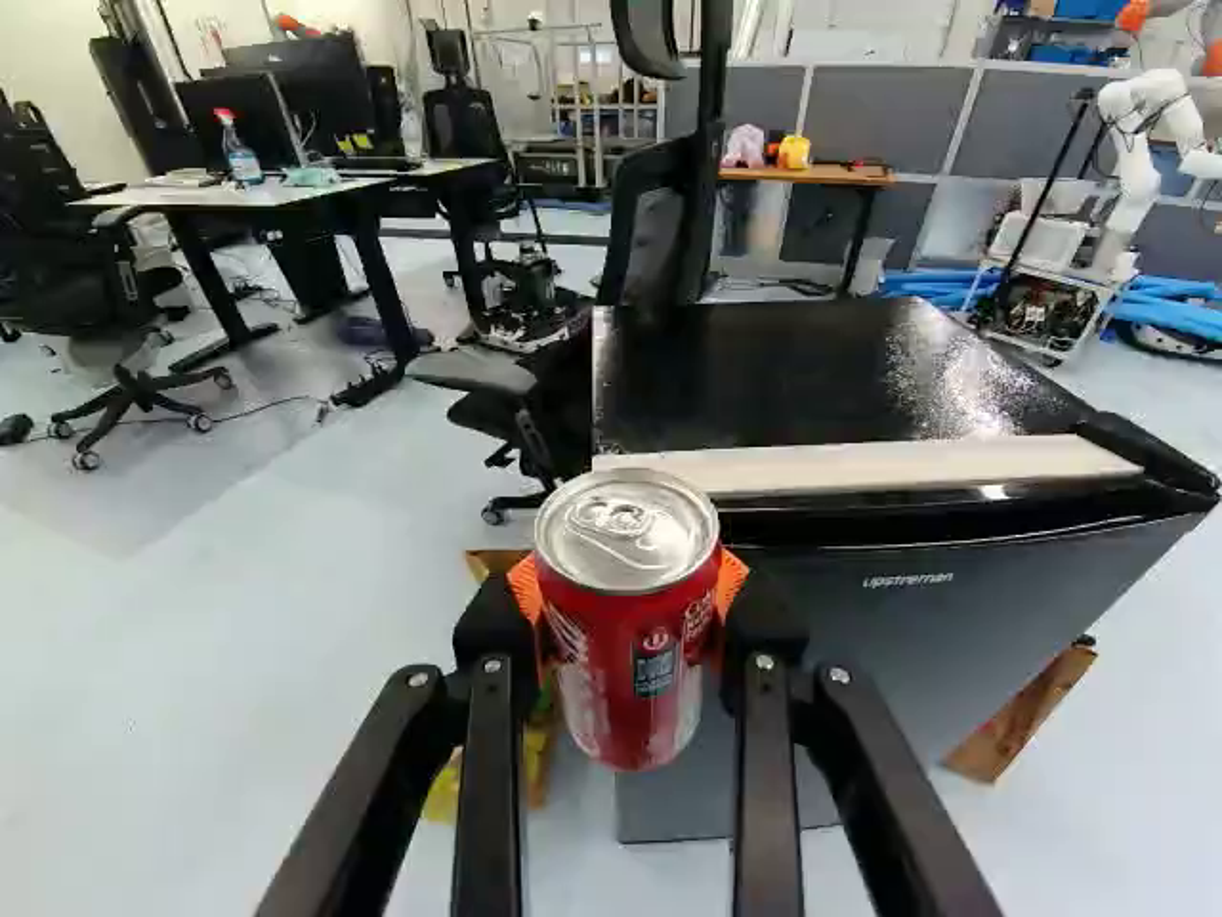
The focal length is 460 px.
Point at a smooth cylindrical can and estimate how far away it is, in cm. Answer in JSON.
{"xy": [629, 669], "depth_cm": 14.0}
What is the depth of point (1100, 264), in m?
2.072
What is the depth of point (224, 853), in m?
0.779
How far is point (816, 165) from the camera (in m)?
2.647
